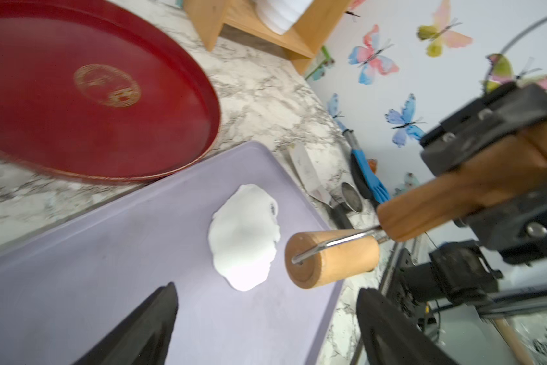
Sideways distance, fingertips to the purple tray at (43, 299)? For the purple tray at (43, 299): 17 cm left.
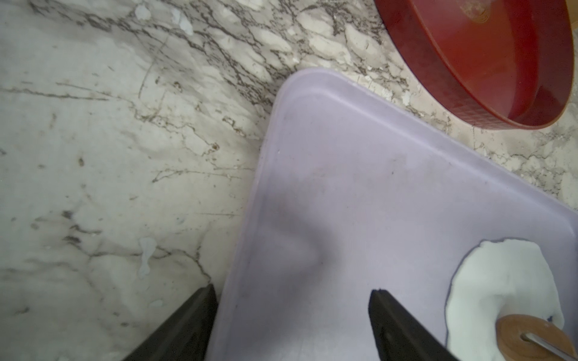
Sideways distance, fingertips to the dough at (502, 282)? For the dough at (502, 282): 17 cm right.
